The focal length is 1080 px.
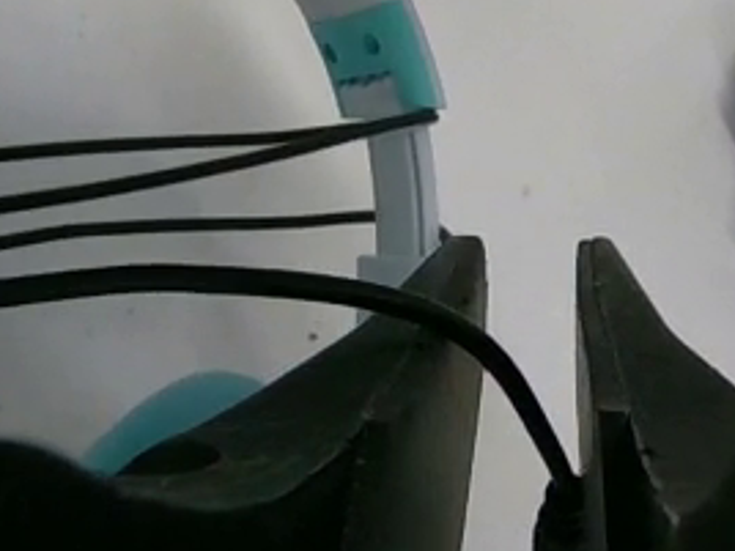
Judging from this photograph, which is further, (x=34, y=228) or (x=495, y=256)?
(x=495, y=256)

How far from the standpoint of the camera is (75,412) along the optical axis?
1.003 feet

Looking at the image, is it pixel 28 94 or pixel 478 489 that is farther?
pixel 478 489

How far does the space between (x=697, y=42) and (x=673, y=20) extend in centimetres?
1.6

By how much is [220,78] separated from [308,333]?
3.15 inches

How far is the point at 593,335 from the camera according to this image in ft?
0.342

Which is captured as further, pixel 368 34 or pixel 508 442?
pixel 508 442

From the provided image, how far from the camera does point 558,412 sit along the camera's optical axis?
0.379 metres

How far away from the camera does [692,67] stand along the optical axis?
419 mm

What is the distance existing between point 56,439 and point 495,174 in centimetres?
15.8

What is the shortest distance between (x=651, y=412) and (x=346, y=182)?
26.5 cm

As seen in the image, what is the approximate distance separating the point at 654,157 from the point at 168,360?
0.648 ft

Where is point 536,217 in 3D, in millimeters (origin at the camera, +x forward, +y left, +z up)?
(378, -59, 20)

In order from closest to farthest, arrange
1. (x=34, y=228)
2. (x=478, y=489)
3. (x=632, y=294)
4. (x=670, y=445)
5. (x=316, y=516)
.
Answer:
(x=316, y=516), (x=670, y=445), (x=632, y=294), (x=34, y=228), (x=478, y=489)

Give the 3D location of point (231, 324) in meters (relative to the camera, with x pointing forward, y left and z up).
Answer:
(0.325, 0.037, -0.013)

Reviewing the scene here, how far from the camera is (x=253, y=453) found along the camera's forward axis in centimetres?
7.9

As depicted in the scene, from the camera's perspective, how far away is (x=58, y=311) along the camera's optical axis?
0.304 m

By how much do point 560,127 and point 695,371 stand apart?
11.87 inches

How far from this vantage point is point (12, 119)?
29.9cm

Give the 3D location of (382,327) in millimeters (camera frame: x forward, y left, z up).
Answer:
(106, -2, -5)

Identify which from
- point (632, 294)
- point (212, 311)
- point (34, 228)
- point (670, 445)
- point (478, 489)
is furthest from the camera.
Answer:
point (478, 489)

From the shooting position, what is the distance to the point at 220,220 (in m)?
0.324

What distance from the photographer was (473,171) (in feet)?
1.202
